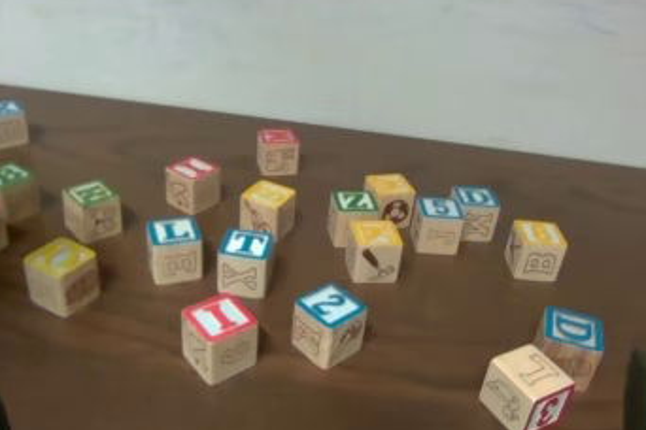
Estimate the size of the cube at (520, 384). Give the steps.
Physical span ≈ 4.4 cm
Opposite edges: (494, 358), (557, 421)
Span in pixels = √((557 − 494)² + (421 − 358)²) = 89 px
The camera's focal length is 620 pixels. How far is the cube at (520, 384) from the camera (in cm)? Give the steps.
Distance from the camera = focal length × physical span / span in pixels = 620 × 4.4 / 89 = 30.7 cm
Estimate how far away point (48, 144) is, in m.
0.538
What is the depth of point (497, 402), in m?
0.310
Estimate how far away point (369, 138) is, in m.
0.611
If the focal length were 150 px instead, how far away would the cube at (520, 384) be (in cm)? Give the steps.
Distance from the camera = focal length × physical span / span in pixels = 150 × 4.4 / 89 = 7.4 cm
